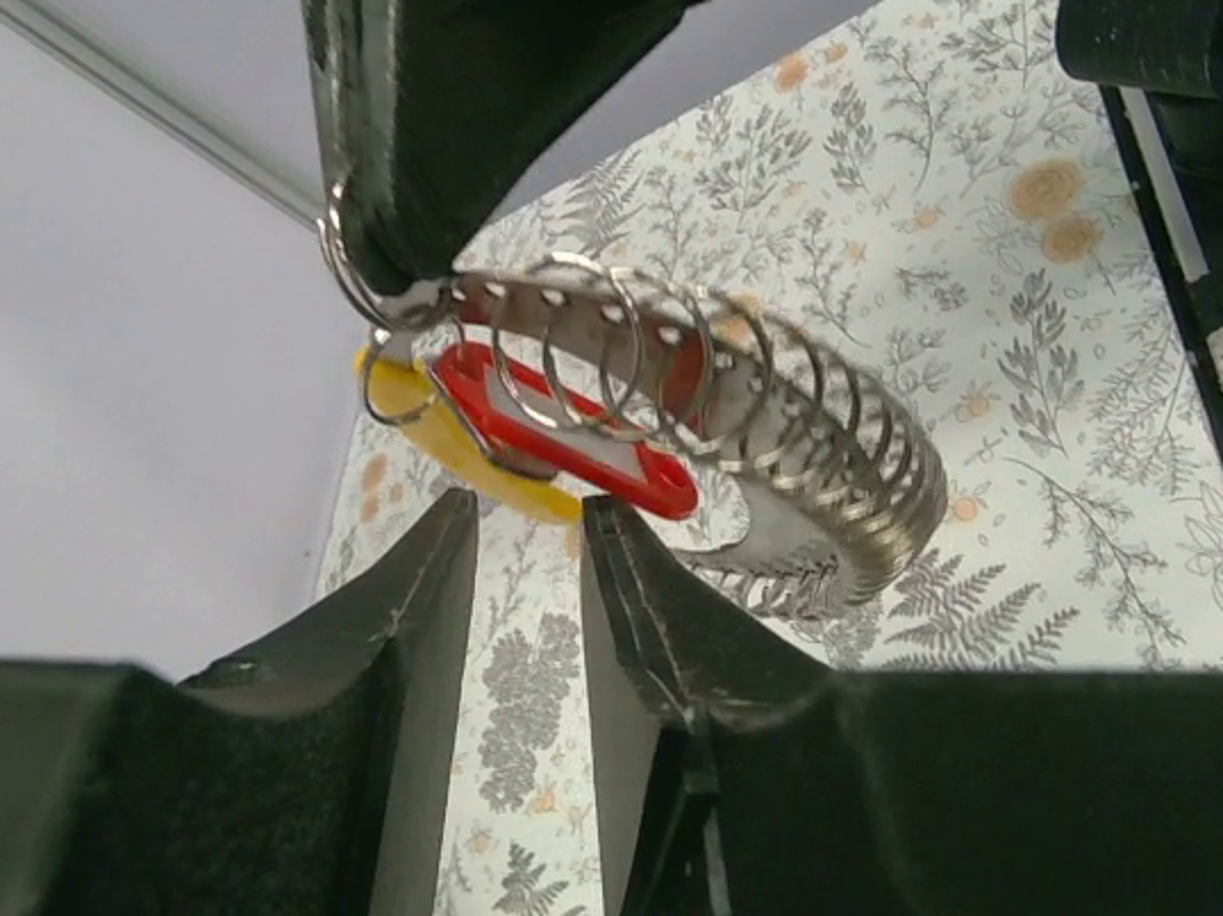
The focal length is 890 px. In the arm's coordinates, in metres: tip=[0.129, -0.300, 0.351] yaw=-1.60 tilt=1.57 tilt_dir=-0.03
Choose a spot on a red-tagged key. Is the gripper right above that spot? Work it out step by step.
Red-tagged key: pixel (637, 473)
Going straight down, the gripper lands at: (1097, 863)
Gap right in the image ≈ 0.024 m (measured in the arm's xy plane; from this camera angle, the point appears left of the landing spot)
Gap up in the image ≈ -0.005 m (measured in the arm's xy plane; from this camera angle, the point appears above the landing spot)
Image right, in the arm's axes = (cos(yaw), sin(yaw)) = (cos(-1.60), sin(-1.60)) = (-0.029, -1.000)
Image up, in the arm's axes = (-sin(yaw), cos(yaw)) = (1.000, -0.029)
Move = gap right * image right + gap up * image up = 0.024 * (-0.029, -1.000) + (-0.005) * (1.000, -0.029) = (-0.006, -0.024) m
New position = tip + move = (0.129, -0.300) + (-0.006, -0.024) = (0.123, -0.324) m
Distance to move = sqrt((-0.006)^2 + (-0.024)^2) = 0.025 m
Lined up (within 0.02 m)? 0.025 >= 0.02, so no
